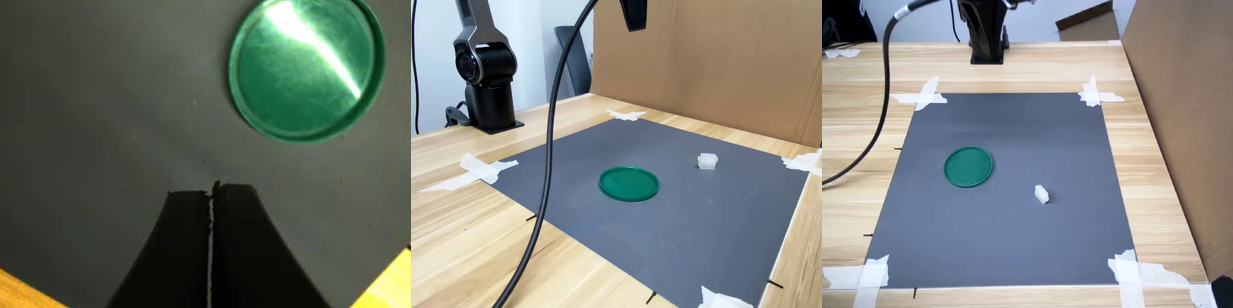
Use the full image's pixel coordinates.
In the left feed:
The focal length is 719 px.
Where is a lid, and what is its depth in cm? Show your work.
Position in the image: (306, 61)
Endpoints: (247, 122), (365, 4)
Size in pixels = sqrt((365 - 247)^2 + (122 - 4)^2) = 167 px
Actual size: about 7.6 cm
Depth = focal length * actual size / size in pixels = 719 * 7.6 / 167 = 32.7 cm
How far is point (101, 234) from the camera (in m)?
0.333
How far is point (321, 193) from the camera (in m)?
0.347
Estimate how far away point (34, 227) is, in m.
0.327
